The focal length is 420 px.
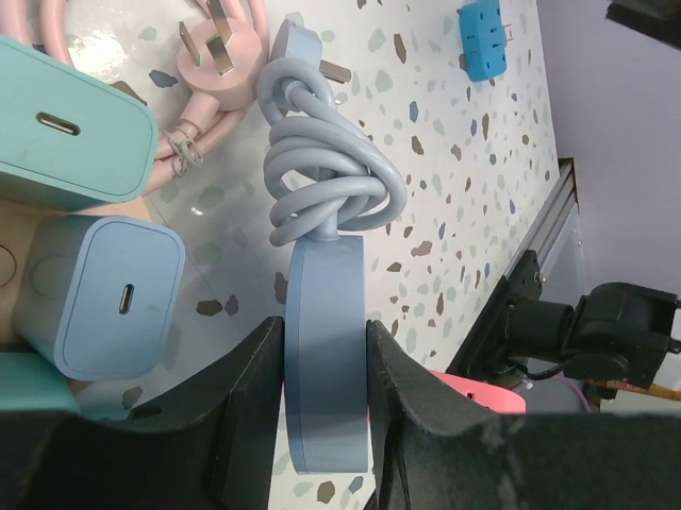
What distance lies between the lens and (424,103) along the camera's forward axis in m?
0.33

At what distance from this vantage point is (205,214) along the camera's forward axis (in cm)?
19.8

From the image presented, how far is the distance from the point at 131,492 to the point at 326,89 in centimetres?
13.8

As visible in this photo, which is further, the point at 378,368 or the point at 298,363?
the point at 298,363

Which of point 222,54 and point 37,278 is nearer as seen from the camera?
point 37,278

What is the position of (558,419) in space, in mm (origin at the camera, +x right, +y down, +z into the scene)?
(17, 13, 33)

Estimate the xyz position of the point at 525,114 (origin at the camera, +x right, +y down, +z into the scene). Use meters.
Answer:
(0.206, -0.167, 0.476)

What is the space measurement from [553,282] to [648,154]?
206mm

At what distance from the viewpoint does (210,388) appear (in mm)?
85

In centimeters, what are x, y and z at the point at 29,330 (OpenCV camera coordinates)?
(-8.4, 1.9, 10.8)

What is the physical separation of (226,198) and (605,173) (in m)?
0.58

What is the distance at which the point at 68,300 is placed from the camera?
97 mm

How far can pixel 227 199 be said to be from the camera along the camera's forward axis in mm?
206

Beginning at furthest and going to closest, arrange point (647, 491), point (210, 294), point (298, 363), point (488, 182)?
point (488, 182) → point (210, 294) → point (298, 363) → point (647, 491)

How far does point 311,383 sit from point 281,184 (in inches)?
2.89

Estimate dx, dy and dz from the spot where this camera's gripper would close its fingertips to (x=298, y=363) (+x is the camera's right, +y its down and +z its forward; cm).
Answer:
(-0.8, 1.0, -1.5)

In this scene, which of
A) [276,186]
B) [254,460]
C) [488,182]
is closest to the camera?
[254,460]

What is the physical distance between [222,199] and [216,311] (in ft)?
0.18

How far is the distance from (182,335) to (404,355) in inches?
5.05

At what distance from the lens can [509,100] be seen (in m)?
0.44

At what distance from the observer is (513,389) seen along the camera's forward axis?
1.579 feet

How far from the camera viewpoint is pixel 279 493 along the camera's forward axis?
247mm

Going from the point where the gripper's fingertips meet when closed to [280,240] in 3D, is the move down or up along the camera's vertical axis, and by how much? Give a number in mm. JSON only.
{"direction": "up", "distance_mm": 31}

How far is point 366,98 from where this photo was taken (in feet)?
0.90

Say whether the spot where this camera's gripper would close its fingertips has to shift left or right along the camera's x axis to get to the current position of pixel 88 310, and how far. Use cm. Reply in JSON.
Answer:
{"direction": "left", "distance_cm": 5.5}

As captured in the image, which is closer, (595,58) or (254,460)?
(254,460)

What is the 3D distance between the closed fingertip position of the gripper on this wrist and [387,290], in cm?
16.6
